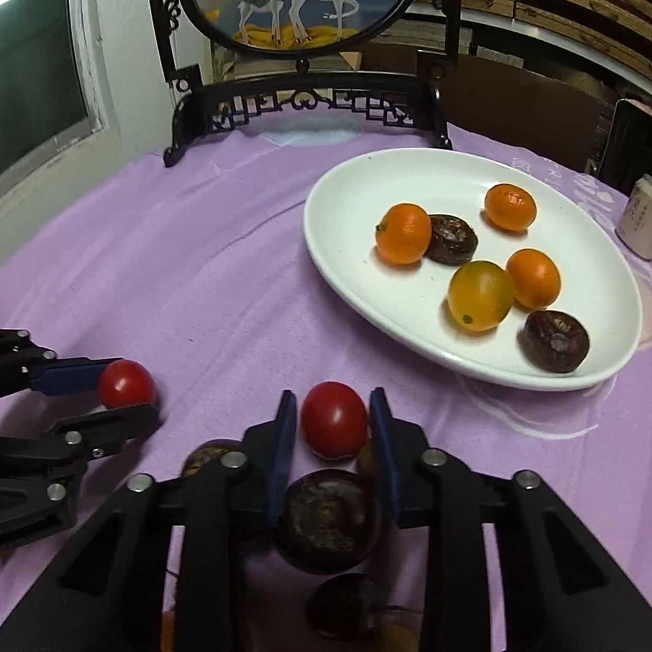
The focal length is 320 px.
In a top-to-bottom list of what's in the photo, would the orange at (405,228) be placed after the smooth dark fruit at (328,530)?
no

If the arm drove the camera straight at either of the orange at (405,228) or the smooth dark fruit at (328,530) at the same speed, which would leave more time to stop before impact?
the orange

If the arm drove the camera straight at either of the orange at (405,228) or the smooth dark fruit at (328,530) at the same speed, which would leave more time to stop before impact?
the orange

